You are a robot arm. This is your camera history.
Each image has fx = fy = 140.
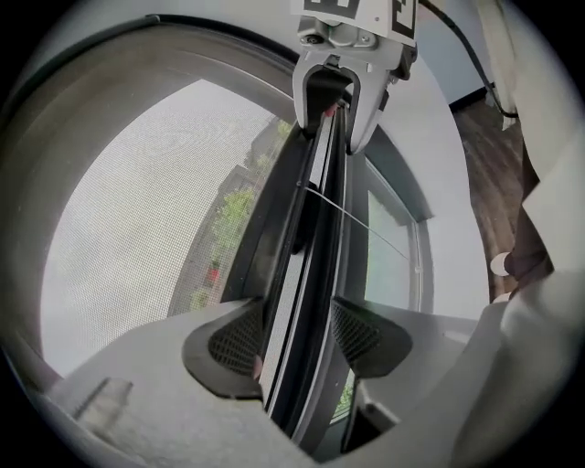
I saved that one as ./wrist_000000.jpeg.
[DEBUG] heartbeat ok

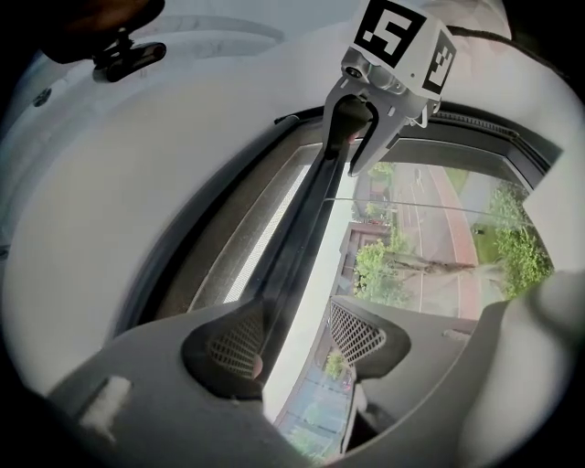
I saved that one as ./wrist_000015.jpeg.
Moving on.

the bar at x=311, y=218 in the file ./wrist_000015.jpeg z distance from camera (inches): 5
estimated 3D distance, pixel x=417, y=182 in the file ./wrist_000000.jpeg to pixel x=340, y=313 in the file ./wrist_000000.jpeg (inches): 31
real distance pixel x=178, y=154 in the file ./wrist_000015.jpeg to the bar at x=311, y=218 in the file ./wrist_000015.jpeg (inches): 12
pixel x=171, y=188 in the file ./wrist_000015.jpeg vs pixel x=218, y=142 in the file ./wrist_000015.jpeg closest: pixel x=171, y=188 in the file ./wrist_000015.jpeg
